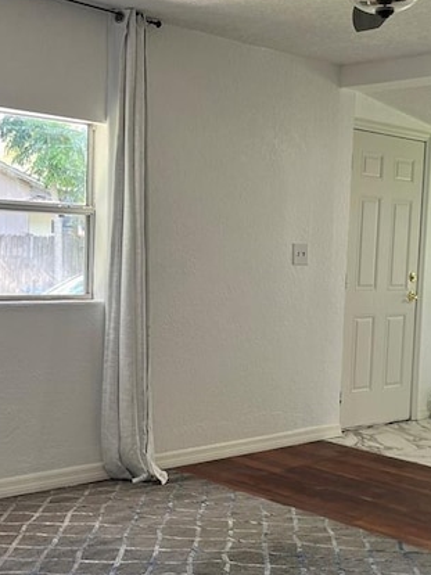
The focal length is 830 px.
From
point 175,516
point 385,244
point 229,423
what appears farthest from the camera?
point 385,244

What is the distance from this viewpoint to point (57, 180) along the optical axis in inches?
172

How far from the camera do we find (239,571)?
3.19m

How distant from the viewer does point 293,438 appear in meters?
5.38

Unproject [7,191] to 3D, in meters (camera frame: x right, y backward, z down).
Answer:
(-1.01, -4.18, -0.46)

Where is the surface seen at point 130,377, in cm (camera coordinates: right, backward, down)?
(-44, -435, 47)

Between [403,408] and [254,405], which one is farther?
[403,408]

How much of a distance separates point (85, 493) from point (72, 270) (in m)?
1.15

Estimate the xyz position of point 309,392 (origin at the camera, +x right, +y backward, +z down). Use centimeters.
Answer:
(63, -549, 71)

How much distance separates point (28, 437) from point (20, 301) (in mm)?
678

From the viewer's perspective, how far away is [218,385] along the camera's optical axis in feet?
16.2

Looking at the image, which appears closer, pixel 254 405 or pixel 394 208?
pixel 254 405

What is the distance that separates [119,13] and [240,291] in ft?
5.54

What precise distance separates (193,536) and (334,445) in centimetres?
205

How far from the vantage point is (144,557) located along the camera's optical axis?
10.9 feet

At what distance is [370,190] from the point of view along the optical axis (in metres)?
5.94

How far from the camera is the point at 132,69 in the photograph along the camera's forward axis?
4.37m

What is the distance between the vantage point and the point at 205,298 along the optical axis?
15.9 feet

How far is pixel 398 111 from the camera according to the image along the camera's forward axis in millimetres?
5955

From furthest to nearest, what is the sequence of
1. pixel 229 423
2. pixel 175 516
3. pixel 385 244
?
pixel 385 244 > pixel 229 423 > pixel 175 516

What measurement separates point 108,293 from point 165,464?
3.46 ft

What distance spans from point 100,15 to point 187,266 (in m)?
1.39

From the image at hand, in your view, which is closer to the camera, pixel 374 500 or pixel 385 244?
pixel 374 500
